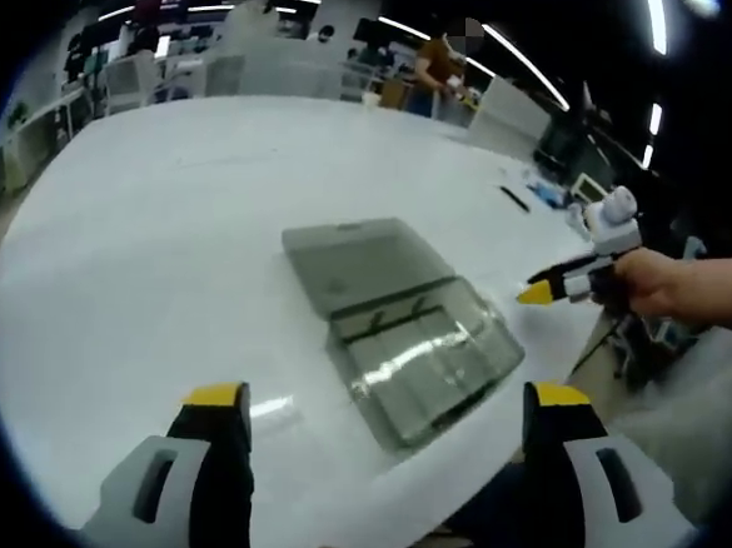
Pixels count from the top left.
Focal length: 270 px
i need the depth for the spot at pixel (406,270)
31.8 centimeters.
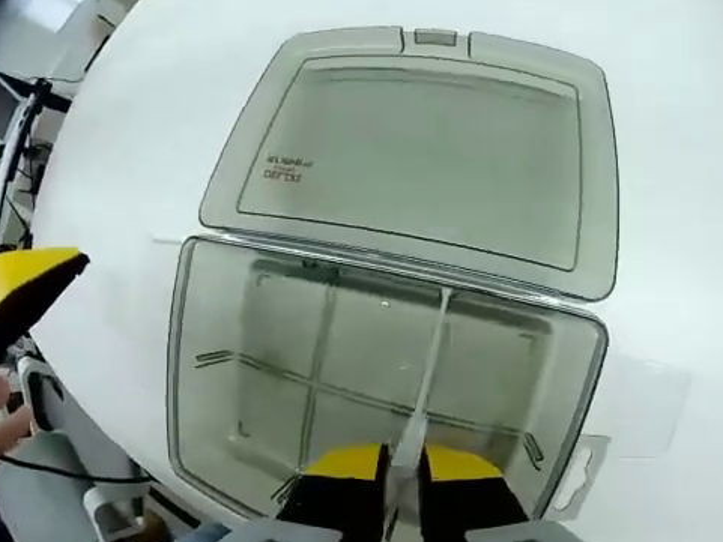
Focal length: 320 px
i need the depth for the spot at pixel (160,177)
19.8 centimeters.
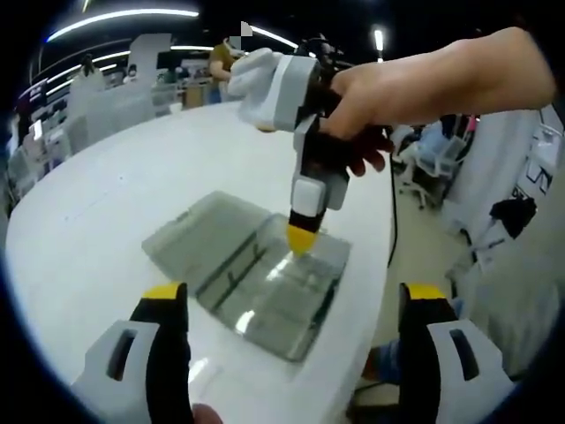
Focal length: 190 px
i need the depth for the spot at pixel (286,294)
21.8 centimeters.
